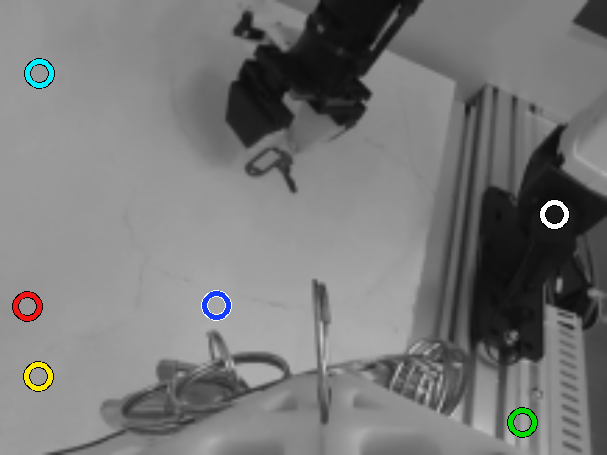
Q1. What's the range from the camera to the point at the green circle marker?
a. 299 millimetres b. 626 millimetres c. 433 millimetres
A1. c

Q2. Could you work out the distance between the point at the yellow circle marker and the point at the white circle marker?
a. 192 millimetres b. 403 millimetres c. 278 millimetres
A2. b

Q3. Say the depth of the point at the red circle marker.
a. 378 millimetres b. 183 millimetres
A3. a

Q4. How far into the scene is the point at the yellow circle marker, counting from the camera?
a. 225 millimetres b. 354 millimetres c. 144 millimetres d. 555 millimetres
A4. b

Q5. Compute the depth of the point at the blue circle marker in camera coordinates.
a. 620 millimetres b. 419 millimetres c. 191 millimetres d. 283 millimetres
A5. b

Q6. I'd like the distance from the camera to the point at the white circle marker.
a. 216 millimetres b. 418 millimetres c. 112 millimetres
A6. b

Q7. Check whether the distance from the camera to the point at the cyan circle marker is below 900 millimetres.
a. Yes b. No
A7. a

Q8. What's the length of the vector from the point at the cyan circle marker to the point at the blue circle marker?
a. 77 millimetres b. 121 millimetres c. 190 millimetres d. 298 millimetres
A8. d

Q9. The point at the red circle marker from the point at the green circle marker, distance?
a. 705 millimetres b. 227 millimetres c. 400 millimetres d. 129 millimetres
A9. c

